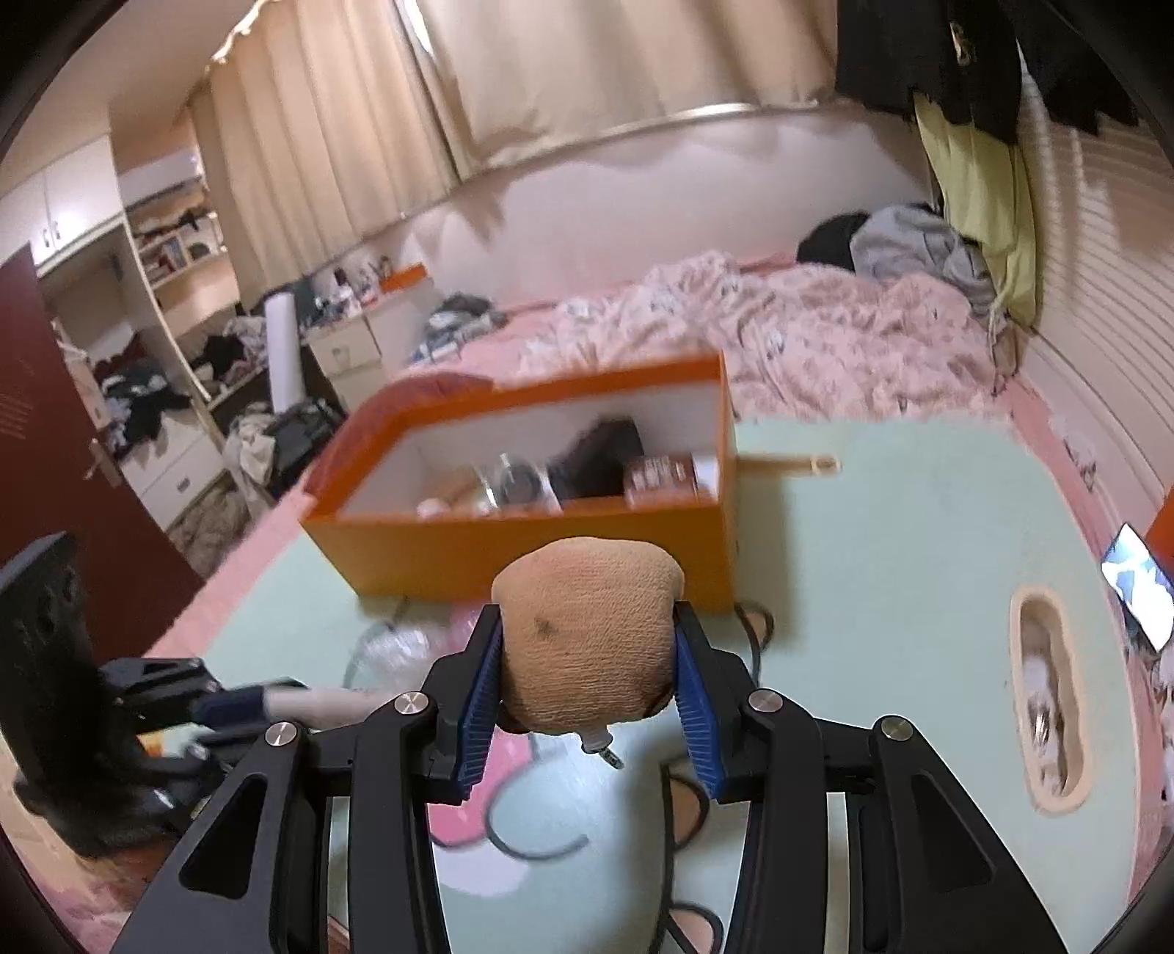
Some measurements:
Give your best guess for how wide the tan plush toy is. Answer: 3.9 centimeters
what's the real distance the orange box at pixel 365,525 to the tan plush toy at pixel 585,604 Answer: 16.1 centimeters
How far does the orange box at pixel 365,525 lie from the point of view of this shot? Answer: 21.4 centimeters
